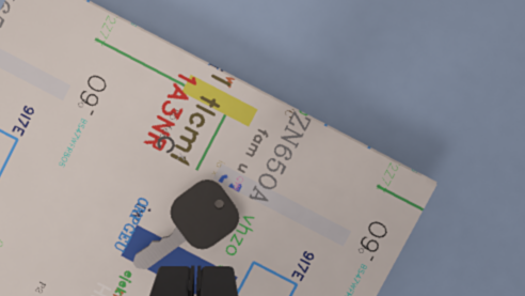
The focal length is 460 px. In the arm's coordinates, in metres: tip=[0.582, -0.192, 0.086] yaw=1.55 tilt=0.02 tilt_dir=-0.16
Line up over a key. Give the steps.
Key: pixel (194, 222)
Where the gripper would land: (199, 236)
Gap right in the image ≈ -0.002 m
Gap up in the image ≈ 0.006 m
Image right, in the arm's axes = (cos(yaw), sin(yaw)) = (cos(1.55), sin(1.55)) = (0.021, 1.000)
Image up, in the arm's axes = (-sin(yaw), cos(yaw)) = (-1.000, 0.021)
Move = gap right × image right + gap up × image up = -0.002 × (0.021, 1.000) + 0.006 × (-1.000, 0.021) = (-0.006, -0.002) m
Target = tip + move = (0.582, -0.192) + (-0.006, -0.002) = (0.576, -0.194) m
Distance to move = √((-0.006)² + (-0.002)²) = 0.006 m
Lined up already (within 0.02 m)? 0.006 < 0.02, so yes
